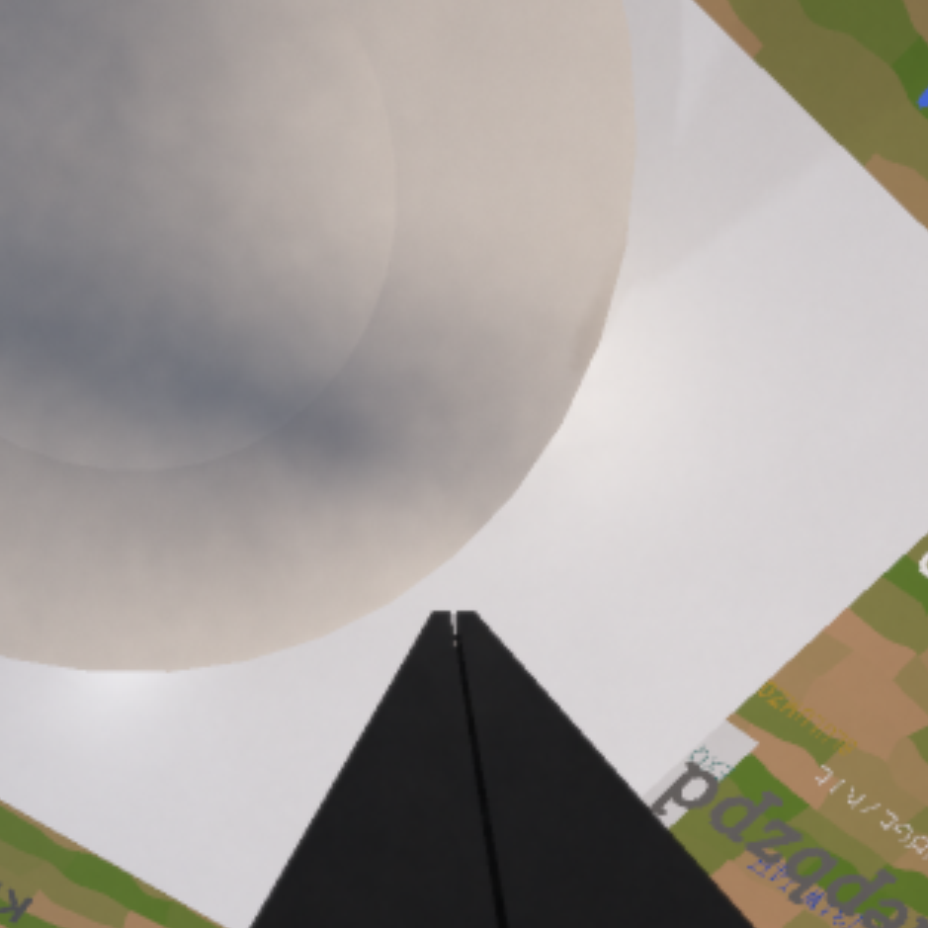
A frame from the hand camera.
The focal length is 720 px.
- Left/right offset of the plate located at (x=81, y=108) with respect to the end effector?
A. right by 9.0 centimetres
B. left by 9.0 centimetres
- B.
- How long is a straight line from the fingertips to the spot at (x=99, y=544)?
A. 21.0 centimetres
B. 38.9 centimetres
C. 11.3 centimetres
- C.
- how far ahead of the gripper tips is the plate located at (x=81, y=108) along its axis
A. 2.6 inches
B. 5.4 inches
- A.
